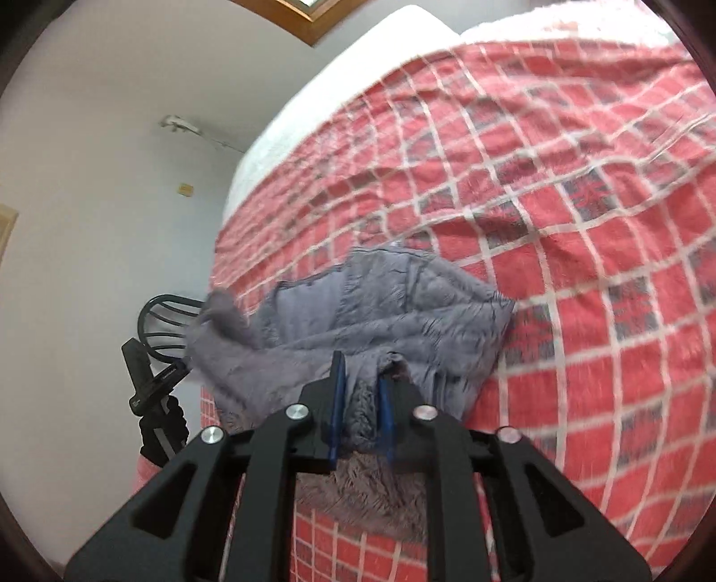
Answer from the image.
Q: depth of the black chair at (x=166, y=318)
[cm] A rough figure will do. Format: JSON
A: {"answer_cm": 115}
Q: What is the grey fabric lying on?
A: The red bed cover
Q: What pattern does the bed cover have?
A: It has a checked pattern of pale lines on red, with some dark grey squares.
Q: the depth at the point at (x=424, y=438)? [cm] A rough figure will do. Format: JSON
A: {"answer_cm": 7}
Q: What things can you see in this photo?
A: A bed with a patterned cover, grey fabric items, a black chair, a pale wall and black gripper parts are in view.
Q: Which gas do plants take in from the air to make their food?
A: Carbon dioxide
